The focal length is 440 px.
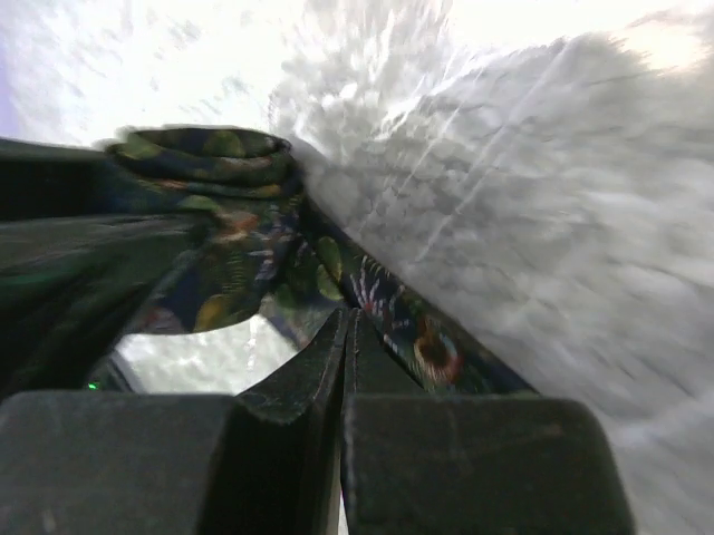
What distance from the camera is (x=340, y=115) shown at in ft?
0.504

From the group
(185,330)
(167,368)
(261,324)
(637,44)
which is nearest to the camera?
(637,44)

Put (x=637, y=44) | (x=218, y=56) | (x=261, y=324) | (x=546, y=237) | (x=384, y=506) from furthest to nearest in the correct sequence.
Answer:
(x=261, y=324) > (x=218, y=56) > (x=546, y=237) > (x=637, y=44) > (x=384, y=506)

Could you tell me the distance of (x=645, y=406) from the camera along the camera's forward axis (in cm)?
10.6

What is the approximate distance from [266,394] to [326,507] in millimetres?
22

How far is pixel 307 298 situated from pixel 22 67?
0.461 m

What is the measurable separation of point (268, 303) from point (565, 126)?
0.144 m

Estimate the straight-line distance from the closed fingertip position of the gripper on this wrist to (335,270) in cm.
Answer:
2.5

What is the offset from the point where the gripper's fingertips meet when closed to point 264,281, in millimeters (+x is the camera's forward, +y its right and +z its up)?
(32, -36, 12)

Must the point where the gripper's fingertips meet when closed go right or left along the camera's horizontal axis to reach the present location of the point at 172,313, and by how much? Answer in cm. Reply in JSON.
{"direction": "left", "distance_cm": 6.3}

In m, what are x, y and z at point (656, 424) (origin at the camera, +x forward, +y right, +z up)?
(0.106, 0.071, -0.039)

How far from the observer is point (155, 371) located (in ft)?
1.220

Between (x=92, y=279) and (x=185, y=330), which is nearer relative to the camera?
(x=92, y=279)

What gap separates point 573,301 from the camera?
0.370 feet

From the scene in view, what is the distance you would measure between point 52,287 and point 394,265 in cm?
10.0

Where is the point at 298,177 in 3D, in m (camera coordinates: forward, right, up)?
(0.172, -0.026, 0.034)

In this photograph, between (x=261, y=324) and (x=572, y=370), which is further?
(x=261, y=324)

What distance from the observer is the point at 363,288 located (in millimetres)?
159

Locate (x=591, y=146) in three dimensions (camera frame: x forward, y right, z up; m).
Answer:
(0.101, 0.053, 0.028)

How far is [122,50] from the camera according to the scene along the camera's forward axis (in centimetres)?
26.5

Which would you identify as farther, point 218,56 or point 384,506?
point 218,56

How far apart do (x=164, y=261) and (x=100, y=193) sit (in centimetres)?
2.8

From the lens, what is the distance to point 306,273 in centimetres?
17.9

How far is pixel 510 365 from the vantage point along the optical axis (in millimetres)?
130

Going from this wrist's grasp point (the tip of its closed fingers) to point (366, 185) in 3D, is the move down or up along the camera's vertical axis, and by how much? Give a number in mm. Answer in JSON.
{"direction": "up", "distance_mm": 46}

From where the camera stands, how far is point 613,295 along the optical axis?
0.106 m
